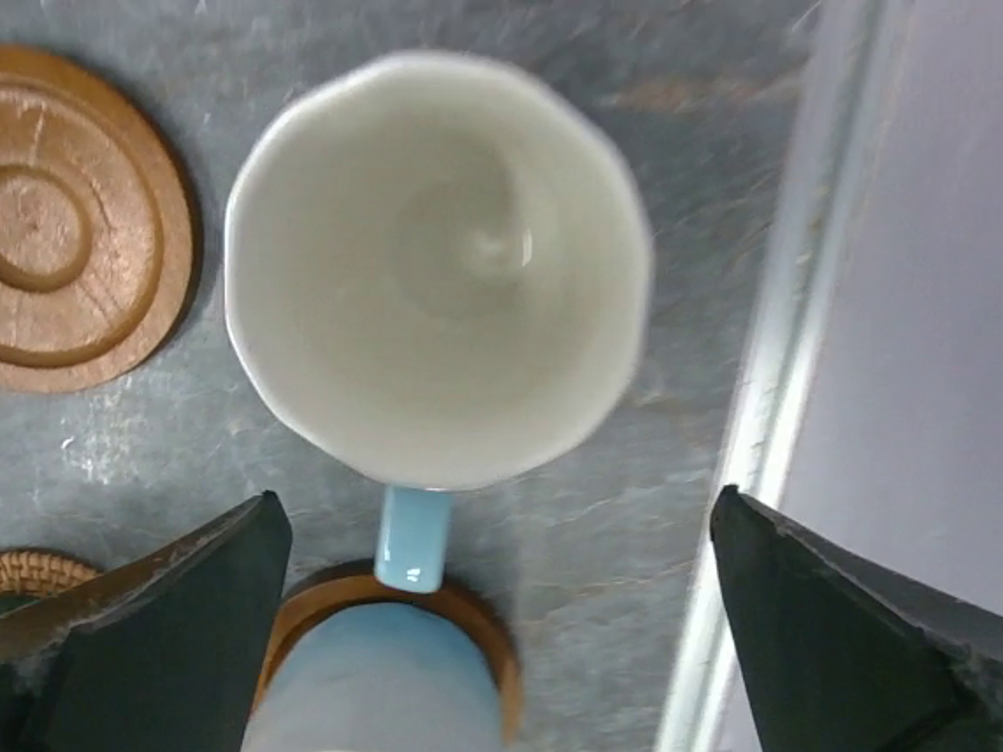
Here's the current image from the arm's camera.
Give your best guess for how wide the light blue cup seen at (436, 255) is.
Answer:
Roughly 8.2 cm.
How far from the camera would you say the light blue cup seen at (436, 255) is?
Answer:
Roughly 25.3 cm.
